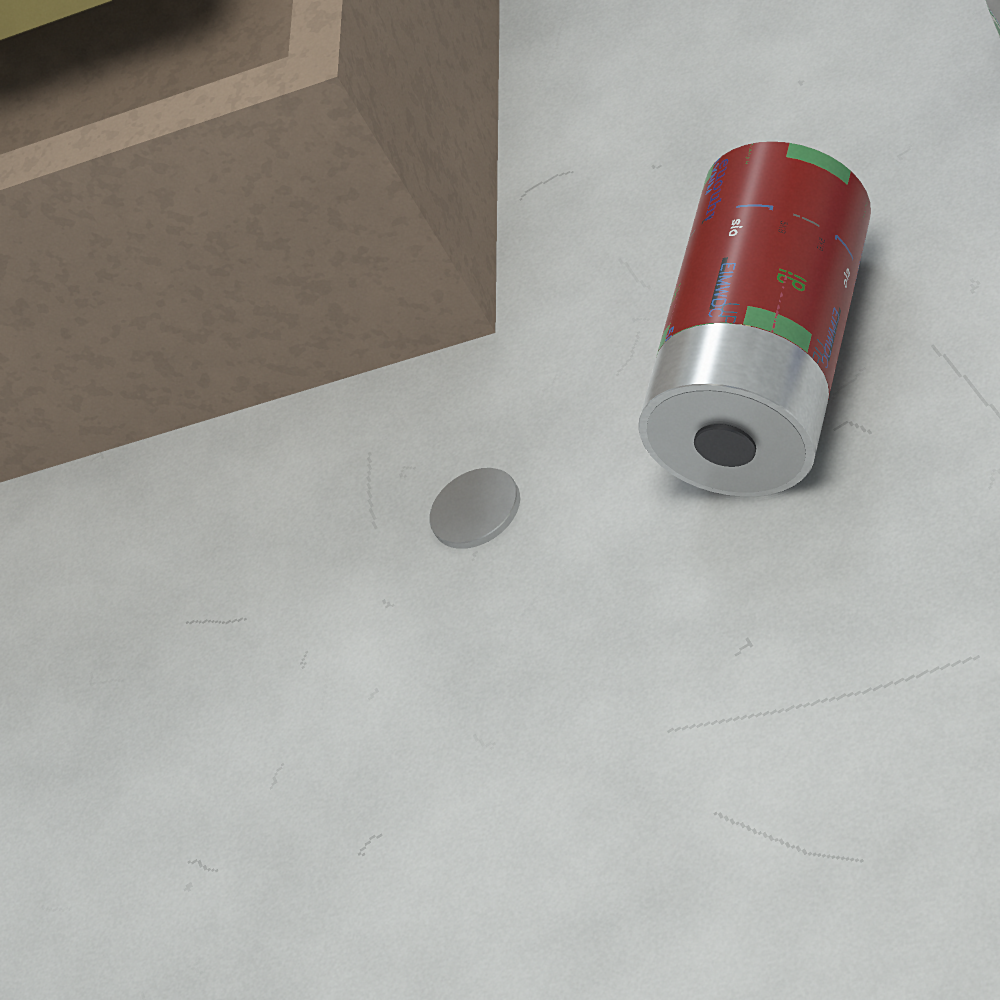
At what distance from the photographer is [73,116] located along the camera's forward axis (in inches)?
28.69

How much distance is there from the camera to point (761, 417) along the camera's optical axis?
0.54 m

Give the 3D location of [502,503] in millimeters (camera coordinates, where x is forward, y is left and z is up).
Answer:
(585, 0, -1)

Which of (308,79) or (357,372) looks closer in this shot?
(308,79)

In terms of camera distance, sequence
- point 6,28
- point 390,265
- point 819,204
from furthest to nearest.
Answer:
point 6,28 > point 390,265 > point 819,204

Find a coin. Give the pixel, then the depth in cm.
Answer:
[474, 508], 58.8 cm

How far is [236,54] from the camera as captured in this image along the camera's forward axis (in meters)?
0.72

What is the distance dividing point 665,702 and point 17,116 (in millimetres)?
281

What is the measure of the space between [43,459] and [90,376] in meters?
0.03

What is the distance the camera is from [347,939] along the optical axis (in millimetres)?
535

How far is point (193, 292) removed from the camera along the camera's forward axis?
61.3cm

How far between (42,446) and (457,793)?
0.497 ft

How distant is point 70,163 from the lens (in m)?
0.59

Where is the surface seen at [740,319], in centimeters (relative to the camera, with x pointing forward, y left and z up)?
(54.6, -4.4, 3.3)

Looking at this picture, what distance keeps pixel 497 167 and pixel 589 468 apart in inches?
3.86

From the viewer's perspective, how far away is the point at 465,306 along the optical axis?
0.61 meters

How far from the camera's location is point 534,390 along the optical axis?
0.60 m

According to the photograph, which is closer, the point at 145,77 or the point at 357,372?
the point at 357,372
